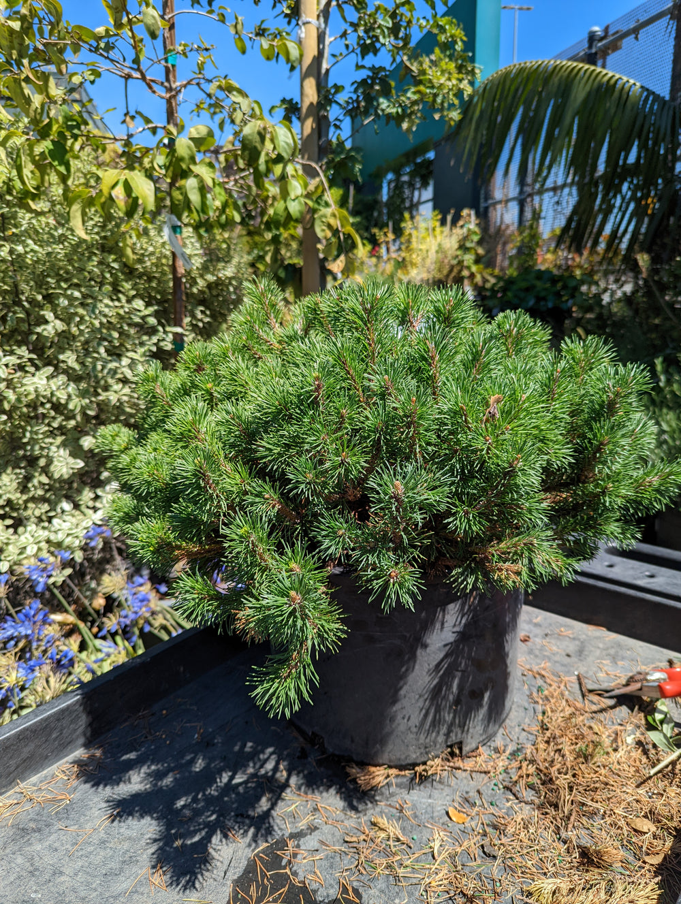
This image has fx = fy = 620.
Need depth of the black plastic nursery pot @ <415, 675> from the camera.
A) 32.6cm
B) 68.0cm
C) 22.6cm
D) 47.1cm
B
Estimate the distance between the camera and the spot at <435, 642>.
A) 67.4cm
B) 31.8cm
A
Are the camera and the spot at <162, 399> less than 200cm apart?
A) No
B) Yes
B
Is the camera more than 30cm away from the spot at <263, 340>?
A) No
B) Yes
B
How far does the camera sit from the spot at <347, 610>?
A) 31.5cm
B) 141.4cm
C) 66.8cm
C
